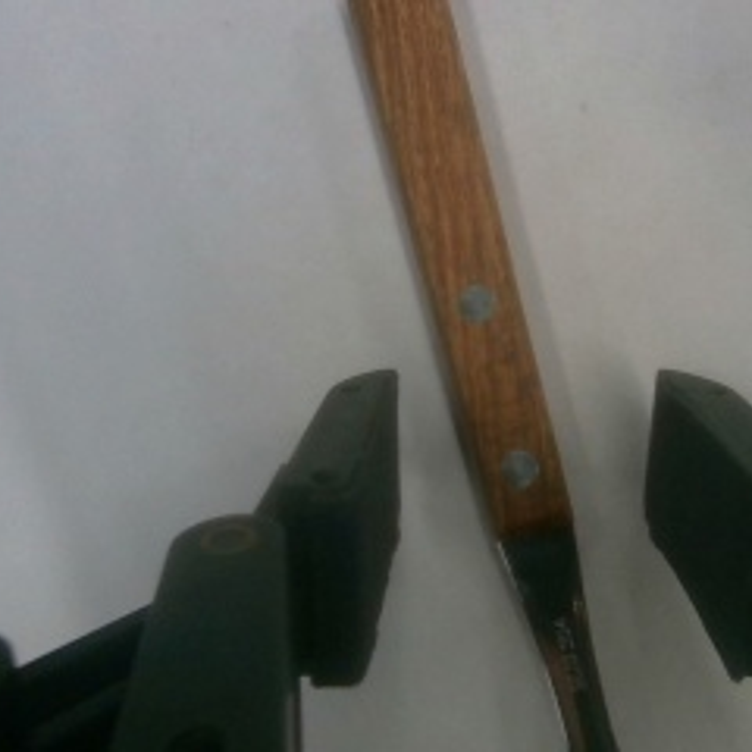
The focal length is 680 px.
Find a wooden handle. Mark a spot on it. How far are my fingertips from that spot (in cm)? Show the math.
Where the fingertips would meet: at (516, 428), depth ≈ 11.2 cm
Wooden handle: at (412, 42), depth ≈ 11.0 cm
Forward = object depth - fingertip depth = 11.0 - 11.2 = -0.2 cm
Right of the fingertips ≈ -1.7 cm
Down from the fingertips ≈ -6.3 cm
Distance = √(forward² + right² + down²) = √((-0.2)² + (-1.7)² + (-6.3)²) = 6.5 cm
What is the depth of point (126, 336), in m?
0.121
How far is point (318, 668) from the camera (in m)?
0.072
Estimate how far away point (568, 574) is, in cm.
10.7
